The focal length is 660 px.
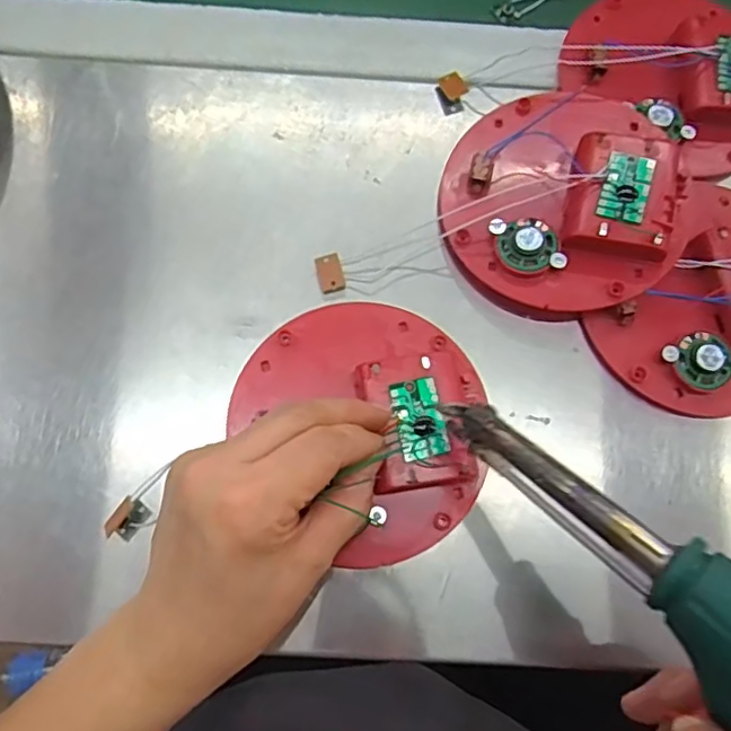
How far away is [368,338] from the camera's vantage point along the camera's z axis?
12.77 inches

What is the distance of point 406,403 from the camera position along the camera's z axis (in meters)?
0.30

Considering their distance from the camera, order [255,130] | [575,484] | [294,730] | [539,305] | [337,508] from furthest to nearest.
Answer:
[294,730] → [255,130] → [539,305] → [337,508] → [575,484]

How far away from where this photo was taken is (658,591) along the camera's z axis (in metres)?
0.20

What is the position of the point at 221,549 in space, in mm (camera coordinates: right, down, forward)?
(-50, 64, 229)

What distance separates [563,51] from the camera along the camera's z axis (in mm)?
375

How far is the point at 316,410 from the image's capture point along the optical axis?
0.27m

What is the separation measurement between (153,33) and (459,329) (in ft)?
0.78

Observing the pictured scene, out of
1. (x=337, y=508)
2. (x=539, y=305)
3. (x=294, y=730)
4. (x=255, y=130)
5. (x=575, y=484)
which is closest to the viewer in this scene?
(x=575, y=484)

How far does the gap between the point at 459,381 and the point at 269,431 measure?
101mm

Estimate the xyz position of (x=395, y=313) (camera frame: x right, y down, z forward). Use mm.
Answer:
(15, -26, 328)

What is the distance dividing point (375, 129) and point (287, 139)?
4.8cm

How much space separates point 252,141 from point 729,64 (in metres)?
0.26

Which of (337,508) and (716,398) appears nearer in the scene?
(337,508)

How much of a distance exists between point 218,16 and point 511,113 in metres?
0.17

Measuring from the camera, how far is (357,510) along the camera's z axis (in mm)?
265

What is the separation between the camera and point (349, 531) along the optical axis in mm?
265

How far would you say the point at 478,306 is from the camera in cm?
34.6

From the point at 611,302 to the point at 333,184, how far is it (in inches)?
6.08

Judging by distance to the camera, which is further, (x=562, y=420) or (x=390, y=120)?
(x=390, y=120)

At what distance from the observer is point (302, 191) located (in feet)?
1.15

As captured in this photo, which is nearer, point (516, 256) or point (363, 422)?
point (363, 422)

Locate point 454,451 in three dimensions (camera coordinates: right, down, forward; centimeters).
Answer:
(4.0, 3.9, 29.6)
